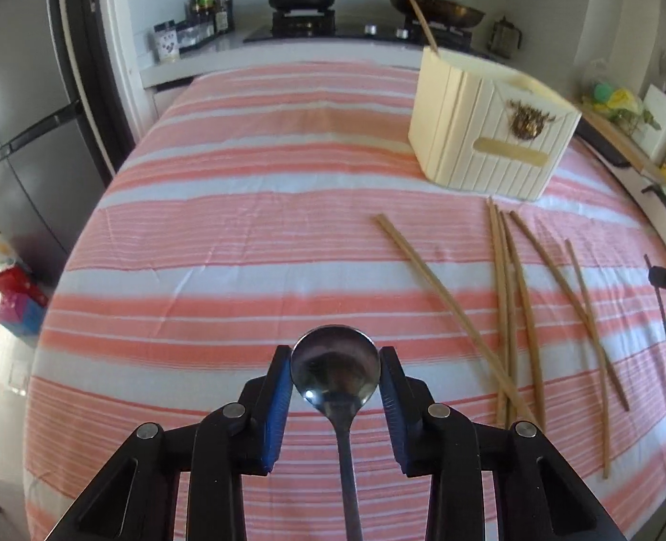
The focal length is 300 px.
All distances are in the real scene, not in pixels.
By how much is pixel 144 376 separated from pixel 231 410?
0.127 meters

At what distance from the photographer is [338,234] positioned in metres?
0.233

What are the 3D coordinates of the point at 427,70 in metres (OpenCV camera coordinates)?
(0.099, -0.211, 0.248)

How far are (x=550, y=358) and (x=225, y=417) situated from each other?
218 millimetres

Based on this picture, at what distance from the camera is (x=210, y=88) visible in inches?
17.99

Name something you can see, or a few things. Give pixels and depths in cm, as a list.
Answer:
- striped cloth (241,231): 23.1 cm
- steel spoon (337,375): 11.0 cm
- cream ribbed holder (490,140): 23.0 cm

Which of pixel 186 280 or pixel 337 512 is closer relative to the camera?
pixel 337 512

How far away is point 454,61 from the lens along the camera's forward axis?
26.2 centimetres

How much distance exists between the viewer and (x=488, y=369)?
0.169 m

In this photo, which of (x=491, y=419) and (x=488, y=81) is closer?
(x=491, y=419)

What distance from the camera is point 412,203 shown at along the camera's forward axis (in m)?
0.261

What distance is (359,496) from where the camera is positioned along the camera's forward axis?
0.404 ft

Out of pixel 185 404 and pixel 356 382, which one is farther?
pixel 185 404

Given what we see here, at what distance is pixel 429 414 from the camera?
77 mm

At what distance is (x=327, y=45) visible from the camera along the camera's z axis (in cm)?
51.9

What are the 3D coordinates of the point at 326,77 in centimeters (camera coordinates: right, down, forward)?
(-1.3, -36.9, 48.0)

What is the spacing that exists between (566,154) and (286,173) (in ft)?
1.652

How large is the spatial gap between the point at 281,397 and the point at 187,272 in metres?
0.152
